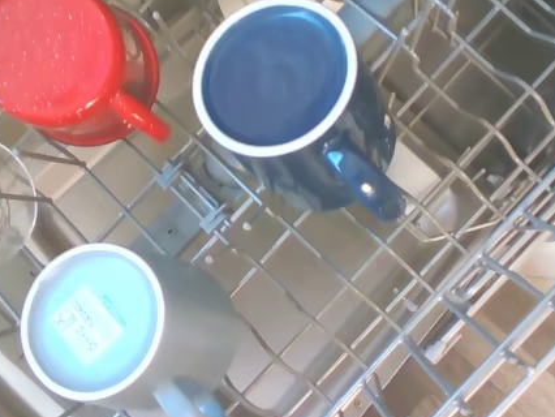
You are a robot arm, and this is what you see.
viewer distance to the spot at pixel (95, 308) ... 38.8 centimeters
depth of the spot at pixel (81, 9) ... 42.2 centimeters
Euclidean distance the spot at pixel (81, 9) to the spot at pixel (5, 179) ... 11.6 centimeters
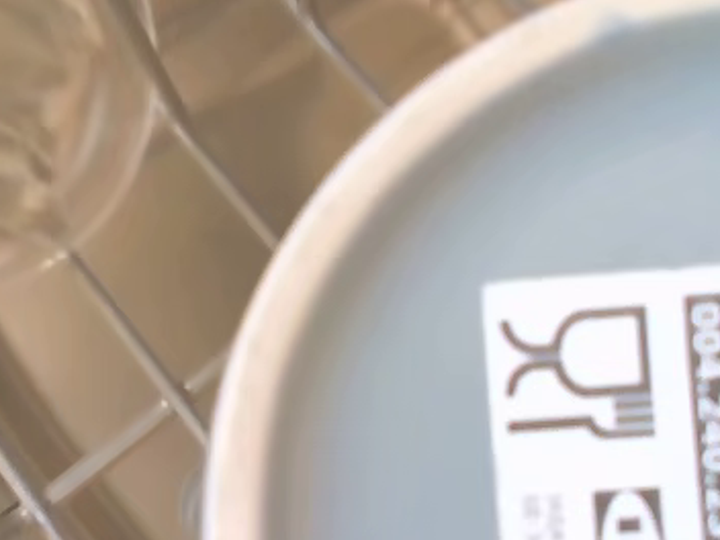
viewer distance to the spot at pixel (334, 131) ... 56.7 centimeters
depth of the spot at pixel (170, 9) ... 55.5 centimeters
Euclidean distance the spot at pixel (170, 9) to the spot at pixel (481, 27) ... 14.1 centimeters
